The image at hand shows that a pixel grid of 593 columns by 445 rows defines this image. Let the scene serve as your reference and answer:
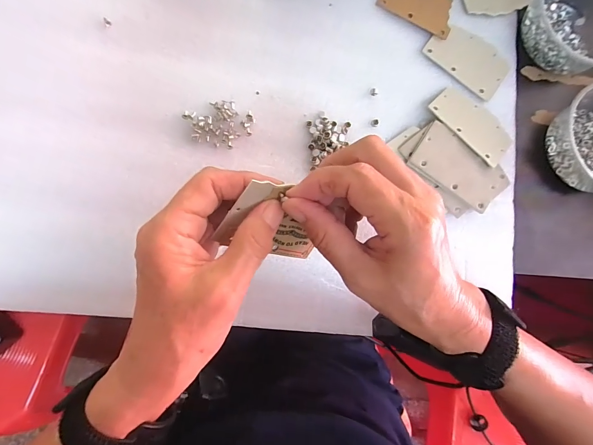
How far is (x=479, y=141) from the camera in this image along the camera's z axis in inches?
12.12

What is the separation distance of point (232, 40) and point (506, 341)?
0.326 metres

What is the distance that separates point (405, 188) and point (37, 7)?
1.099 feet

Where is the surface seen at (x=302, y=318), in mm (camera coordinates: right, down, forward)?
(5, 83, 279)

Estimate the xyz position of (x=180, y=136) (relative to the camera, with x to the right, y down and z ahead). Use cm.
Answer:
(-10.2, -7.5, 28.2)

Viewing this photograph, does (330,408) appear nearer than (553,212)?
Yes

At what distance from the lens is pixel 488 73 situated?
332mm

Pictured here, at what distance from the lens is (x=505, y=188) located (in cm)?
31.4

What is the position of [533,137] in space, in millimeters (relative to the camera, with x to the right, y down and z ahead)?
(254, -91, 344)

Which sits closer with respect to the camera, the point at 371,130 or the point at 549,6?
the point at 371,130

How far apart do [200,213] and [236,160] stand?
0.119 meters

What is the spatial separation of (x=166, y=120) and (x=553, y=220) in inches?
15.63

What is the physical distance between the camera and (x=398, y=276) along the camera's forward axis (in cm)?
17.3

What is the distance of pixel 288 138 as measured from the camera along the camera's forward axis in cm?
29.4

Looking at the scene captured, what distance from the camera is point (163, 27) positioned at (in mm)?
294

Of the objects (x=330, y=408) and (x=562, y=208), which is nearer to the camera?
(x=330, y=408)

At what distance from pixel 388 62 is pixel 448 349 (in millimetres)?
266

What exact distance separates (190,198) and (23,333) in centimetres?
52.5

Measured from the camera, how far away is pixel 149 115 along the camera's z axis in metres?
0.280

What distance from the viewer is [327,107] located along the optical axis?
11.92 inches

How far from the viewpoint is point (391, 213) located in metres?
0.164
